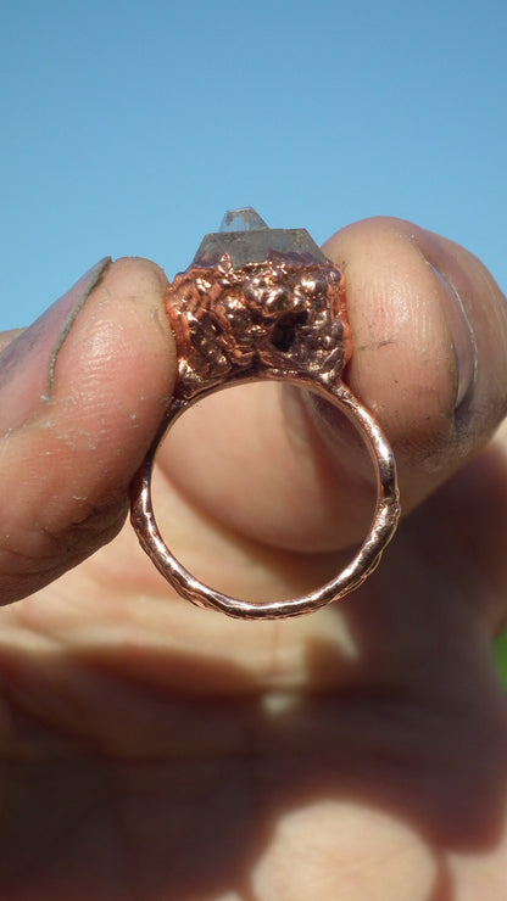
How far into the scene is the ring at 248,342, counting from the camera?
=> 11.2 cm.
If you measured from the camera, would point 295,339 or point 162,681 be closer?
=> Point 295,339.
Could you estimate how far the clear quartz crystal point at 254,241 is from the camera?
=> 11.2 cm.
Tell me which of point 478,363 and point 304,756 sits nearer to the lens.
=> Point 478,363.
